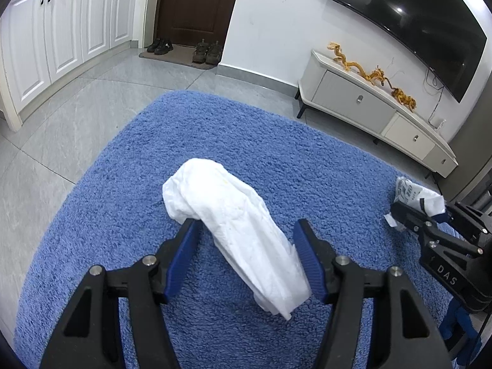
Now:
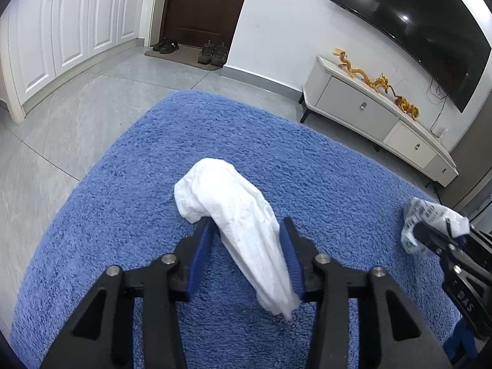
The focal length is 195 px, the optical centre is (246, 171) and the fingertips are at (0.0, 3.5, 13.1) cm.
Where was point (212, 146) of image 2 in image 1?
[202, 145]
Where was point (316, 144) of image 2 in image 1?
[309, 139]
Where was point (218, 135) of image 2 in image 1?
[209, 134]
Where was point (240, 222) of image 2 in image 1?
[233, 224]
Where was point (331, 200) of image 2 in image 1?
[325, 195]
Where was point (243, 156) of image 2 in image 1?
[233, 154]
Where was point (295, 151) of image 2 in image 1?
[287, 147]
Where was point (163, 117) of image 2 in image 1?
[154, 118]
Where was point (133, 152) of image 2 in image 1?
[124, 155]
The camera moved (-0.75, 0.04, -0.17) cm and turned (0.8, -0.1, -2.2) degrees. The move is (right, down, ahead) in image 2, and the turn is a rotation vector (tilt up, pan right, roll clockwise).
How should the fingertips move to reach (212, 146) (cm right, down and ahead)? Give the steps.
Same point in image 1: (202, 145)
Lens distortion: small
Without the rotation = (202, 145) rotated by (-0.8, 0.1, 2.2) degrees = (203, 146)
Disparity in x = 203 − 212 = -9 px, too small to triangulate
Depth by eye ≈ 17.5 cm
Right of the camera = (x − centre x) × depth ÷ focal length = (212 − 246) × 17.5 ÷ 195 = -3.1 cm
Down from the camera = (y − centre y) × depth ÷ focal length = (146 − 171) × 17.5 ÷ 195 = -2.2 cm
Offset = (right, down, depth) − fingertips = (-3.1, -2.2, 17.5) − (0.0, 3.5, 13.1) = (-3.1, -5.7, 4.4) cm
Would the fingertips close on that exact spot? no
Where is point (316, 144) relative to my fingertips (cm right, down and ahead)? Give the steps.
Same point in image 1: (309, 139)
Lens distortion: small
Without the rotation = (309, 139) rotated by (-0.8, 0.1, 2.2) degrees = (310, 144)
Disparity in x = 310 − 316 = -6 px, too small to triangulate
Depth by eye ≈ 21.7 cm
Right of the camera ≈ 8.2 cm
Down from the camera ≈ -3.1 cm
Offset = (right, down, depth) − fingertips = (8.2, -3.1, 21.7) − (0.0, 3.5, 13.1) = (8.2, -6.6, 8.6) cm
Would the fingertips close on that exact spot? no
